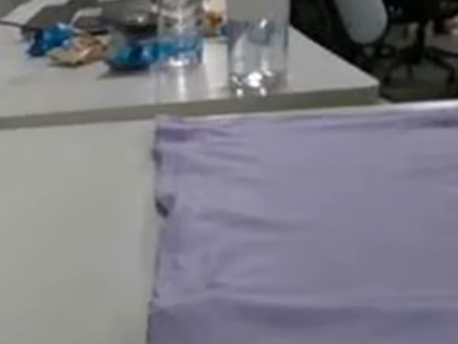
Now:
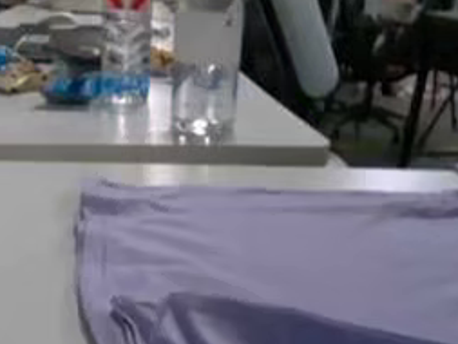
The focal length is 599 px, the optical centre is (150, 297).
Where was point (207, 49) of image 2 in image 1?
[258, 6]
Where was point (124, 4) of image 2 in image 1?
out of view
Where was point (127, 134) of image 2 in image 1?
[187, 93]
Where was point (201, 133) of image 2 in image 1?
[257, 85]
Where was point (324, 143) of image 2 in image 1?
[373, 84]
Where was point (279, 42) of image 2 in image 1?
out of view
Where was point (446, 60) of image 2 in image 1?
out of view
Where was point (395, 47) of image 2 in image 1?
out of view
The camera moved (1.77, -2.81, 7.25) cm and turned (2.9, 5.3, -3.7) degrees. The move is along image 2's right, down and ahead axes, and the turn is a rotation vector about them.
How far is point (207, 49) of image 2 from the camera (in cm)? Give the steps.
Match in image 1: (258, 6)
Lens distortion: small
Corrected for the turn = (258, 6) rotated by (-2.9, -5.3, 3.7) degrees = (217, 52)
Disparity in x = 217 - 207 = 10 px
Pixels from centre = 217 - 150 = 67 px
Depth = (focal length · move right - pixels from centre · move ahead) / disparity = (599 · 1.77 - 67 · 7.25) / 10 = (1060.23 - 485.75) / 10 = 574.48 / 10 = 57.4 cm
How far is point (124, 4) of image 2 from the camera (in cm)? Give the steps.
Match in image 1: out of view, so can't triangulate
Estimated depth ≈ 70.1 cm
